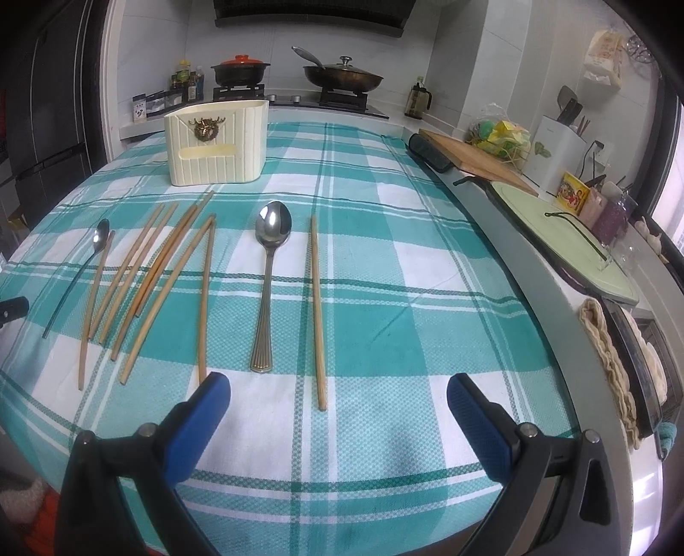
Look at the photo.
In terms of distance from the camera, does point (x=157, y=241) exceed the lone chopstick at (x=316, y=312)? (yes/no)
Yes
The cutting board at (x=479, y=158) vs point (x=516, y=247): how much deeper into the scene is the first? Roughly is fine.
Roughly 8 inches
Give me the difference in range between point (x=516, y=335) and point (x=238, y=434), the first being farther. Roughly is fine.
Roughly 3 inches
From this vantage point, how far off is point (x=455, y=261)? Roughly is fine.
Roughly 12 inches
